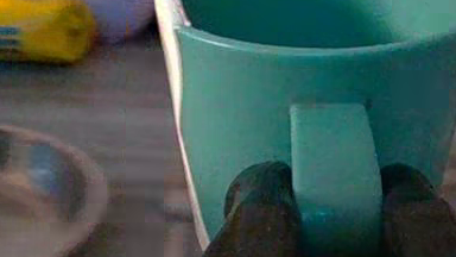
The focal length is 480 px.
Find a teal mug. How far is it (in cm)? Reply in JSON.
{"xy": [327, 69], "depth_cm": 8.7}
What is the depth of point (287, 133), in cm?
9.6
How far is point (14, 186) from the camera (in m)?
0.241
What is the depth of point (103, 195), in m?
0.214
